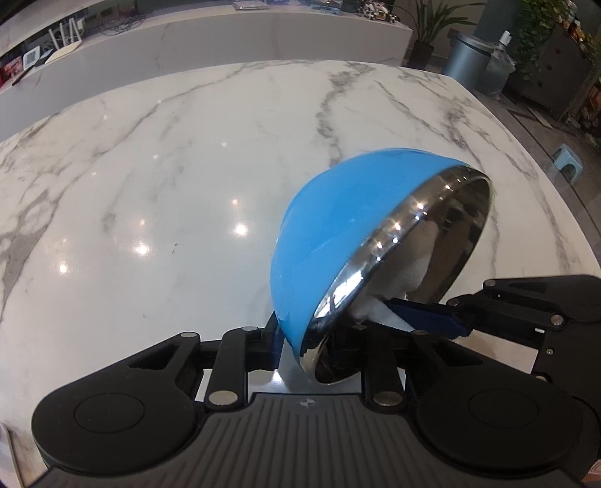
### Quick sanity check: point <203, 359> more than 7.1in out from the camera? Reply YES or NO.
NO

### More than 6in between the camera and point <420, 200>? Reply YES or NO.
NO

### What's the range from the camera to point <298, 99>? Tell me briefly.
Estimated at 12.5in.

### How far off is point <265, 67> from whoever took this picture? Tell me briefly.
Close to 14.2in.

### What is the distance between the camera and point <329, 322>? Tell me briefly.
3.3in or so.

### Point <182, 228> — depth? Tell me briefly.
Approximately 8.1in.

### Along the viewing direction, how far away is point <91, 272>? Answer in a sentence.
The depth is 6.8in.

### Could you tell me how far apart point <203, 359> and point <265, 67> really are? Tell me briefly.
Roughly 16.6in in a straight line.

